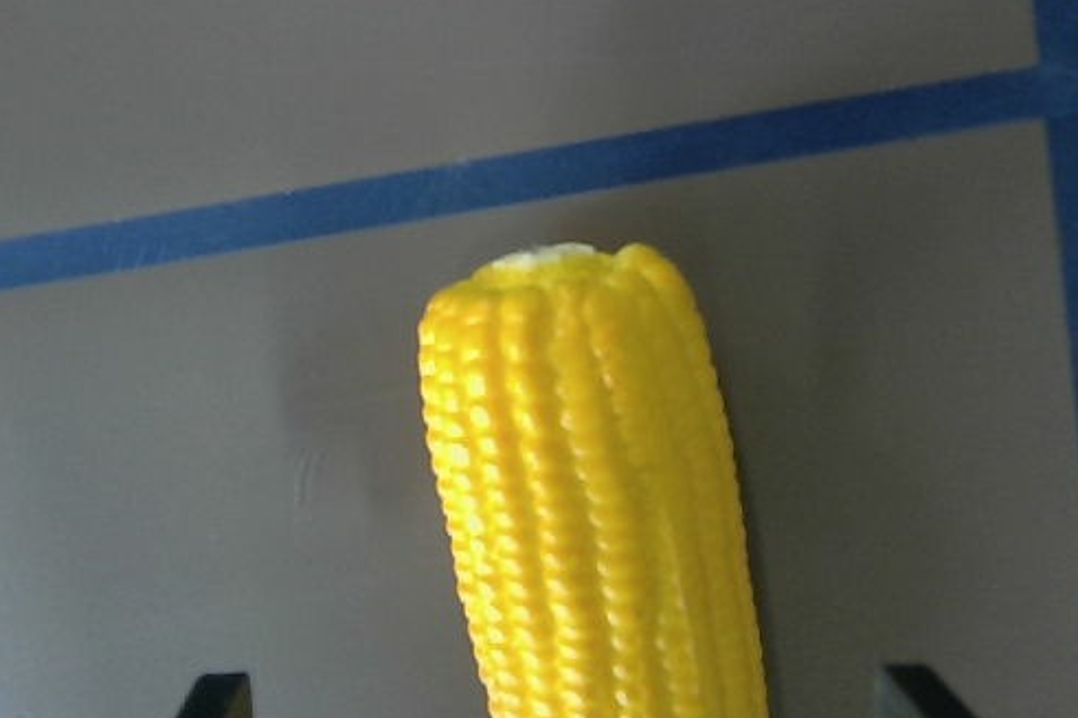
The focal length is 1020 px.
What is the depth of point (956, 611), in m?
0.210
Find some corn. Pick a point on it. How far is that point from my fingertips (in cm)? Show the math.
Where the fingertips would meet: at (554, 693), depth ≈ 16.0 cm
Corn: at (580, 444), depth ≈ 16.6 cm
Ahead = object depth - fingertip depth = 16.6 - 16.0 = 0.6 cm
Right of the fingertips ≈ 0.5 cm
Down from the fingertips ≈ -3.9 cm
Straight-line distance = sqrt(ahead^2 + right^2 + down^2) = sqrt(0.6^2 + 0.5^2 + (-3.9)^2) = 4.0 cm
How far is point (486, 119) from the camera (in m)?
0.200
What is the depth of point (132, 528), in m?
0.215
